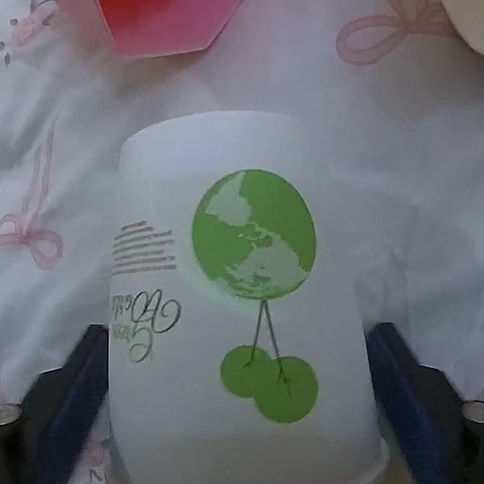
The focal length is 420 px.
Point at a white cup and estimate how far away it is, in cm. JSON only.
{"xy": [242, 313], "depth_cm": 7.9}
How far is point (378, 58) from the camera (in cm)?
11.2
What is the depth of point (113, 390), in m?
0.086
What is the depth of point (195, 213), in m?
0.084
